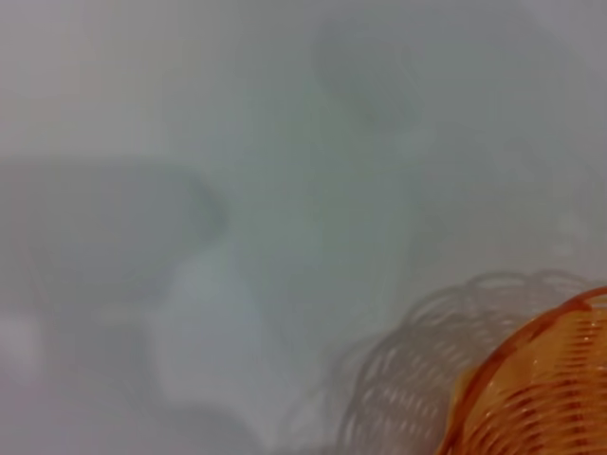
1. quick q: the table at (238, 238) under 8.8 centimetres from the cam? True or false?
false
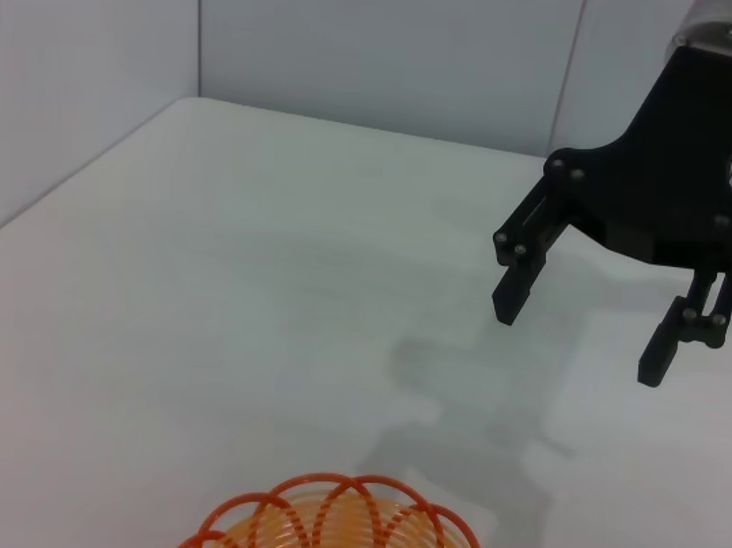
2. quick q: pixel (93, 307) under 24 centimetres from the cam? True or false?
false
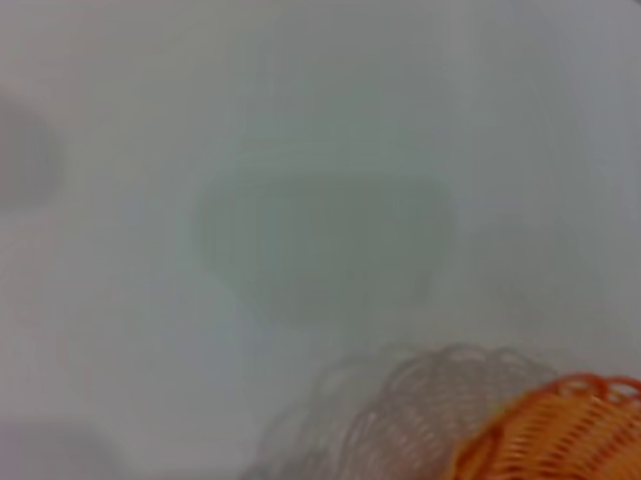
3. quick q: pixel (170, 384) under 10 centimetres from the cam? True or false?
false
